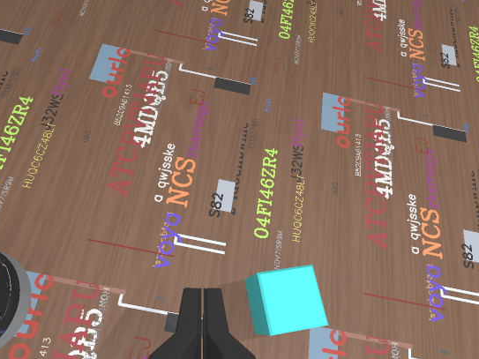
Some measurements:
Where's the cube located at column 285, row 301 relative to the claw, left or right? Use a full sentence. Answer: With respect to the fingers, the cube located at column 285, row 301 is located on the right.
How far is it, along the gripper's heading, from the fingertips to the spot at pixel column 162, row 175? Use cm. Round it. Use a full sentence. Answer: To be level with the spot at pixel column 162, row 175, the gripper must still advance 9 centimetres.
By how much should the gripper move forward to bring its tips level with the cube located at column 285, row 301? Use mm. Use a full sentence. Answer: Along where the gripper points, the separation between its tips and the cube located at column 285, row 301 is 11 millimetres.
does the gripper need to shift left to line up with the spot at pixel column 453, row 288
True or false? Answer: false
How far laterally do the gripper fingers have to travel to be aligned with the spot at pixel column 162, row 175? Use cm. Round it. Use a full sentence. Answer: Relative to the jaws, the side-to-side position of the spot at pixel column 162, row 175 is 3 centimetres to the left.
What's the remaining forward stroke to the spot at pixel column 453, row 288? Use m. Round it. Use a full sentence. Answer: In the pointing direction, the distance still to close between the jaws and the spot at pixel column 453, row 288 is 0.05 metres.
